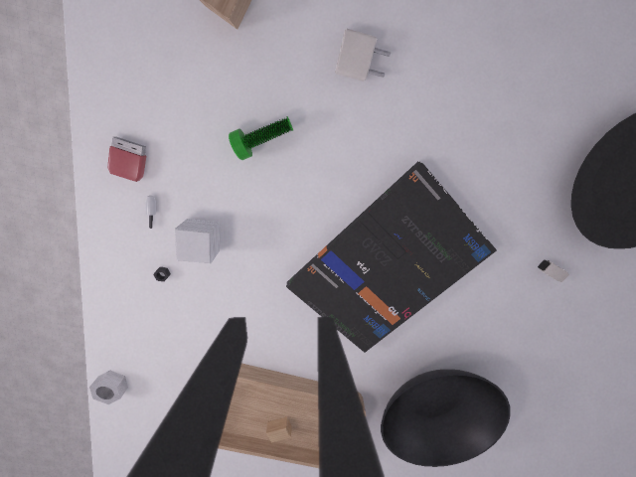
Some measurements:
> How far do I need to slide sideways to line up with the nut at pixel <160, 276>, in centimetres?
About 18.5cm left, I think.
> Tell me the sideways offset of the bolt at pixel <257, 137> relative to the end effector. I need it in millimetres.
Just about 48mm left.
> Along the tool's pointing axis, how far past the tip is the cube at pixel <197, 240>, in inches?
The cube at pixel <197, 240>: 9.2in.
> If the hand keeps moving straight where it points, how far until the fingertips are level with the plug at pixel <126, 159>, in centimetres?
26.2cm along the approach axis.
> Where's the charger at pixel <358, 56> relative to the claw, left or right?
For the charger at pixel <358, 56>, it's right.
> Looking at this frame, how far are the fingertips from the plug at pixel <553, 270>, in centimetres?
43.2cm from the fingertips.
